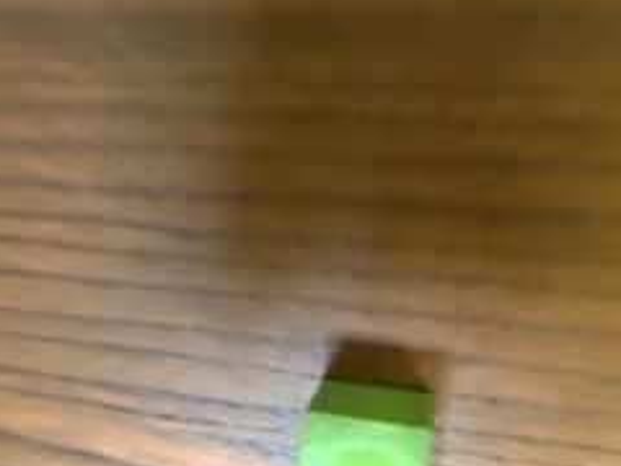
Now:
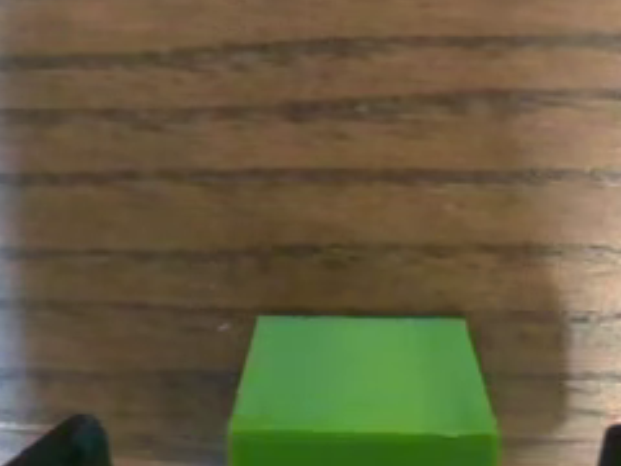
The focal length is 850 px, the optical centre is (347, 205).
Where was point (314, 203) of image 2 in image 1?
[356, 323]
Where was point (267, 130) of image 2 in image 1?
[336, 280]
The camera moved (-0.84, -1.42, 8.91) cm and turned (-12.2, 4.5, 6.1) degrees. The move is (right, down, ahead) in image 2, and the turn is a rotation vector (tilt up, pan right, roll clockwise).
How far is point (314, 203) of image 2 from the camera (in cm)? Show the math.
In image 1: (356, 323)
Lens distortion: small
Without the rotation = (356, 323) rotated by (12.2, -4.5, -6.1) degrees = (292, 143)
Shift in y = 143 − 203 = -60 px
Pixels from centre = 143 − 205 = -62 px
Depth = (focal length × move down − pixels from centre × move ahead) ÷ shift = (850 × (-1.42) − (-62) × 8.91) ÷ (-60) = (-1207 − (-552.42)) ÷ (-60) = -654.58 ÷ (-60) = 10.9 cm
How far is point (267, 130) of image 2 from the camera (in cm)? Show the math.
In image 1: (336, 280)
Lens distortion: small
Without the rotation = (336, 280) rotated by (12.2, -4.5, -6.1) degrees = (267, 103)
Shift in y = 103 − 130 = -27 px
Pixels from centre = 103 − 205 = -102 px
Depth = (focal length × move down − pixels from centre × move ahead) ÷ shift = (850 × (-1.42) − (-102) × 8.91) ÷ (-27) = (-1207 − (-908.82)) ÷ (-27) = -298.18 ÷ (-27) = 11.0 cm
